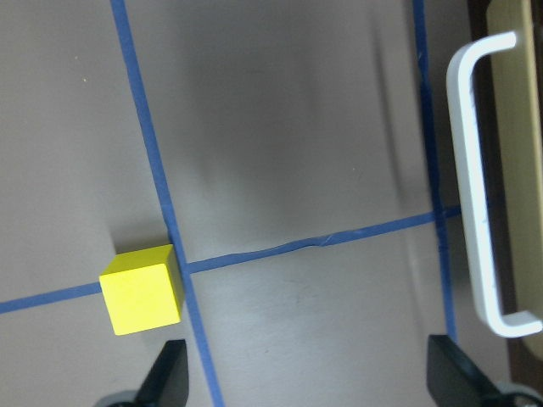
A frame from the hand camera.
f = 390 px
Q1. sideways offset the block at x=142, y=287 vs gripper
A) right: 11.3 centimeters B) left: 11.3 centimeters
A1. B)

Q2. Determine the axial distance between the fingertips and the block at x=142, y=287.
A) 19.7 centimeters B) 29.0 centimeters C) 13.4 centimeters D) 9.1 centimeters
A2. C)

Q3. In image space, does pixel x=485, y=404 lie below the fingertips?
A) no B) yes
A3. B)

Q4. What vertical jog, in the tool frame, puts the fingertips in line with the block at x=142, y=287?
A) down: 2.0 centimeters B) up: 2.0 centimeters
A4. A)

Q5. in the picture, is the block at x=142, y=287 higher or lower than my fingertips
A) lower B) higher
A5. B)

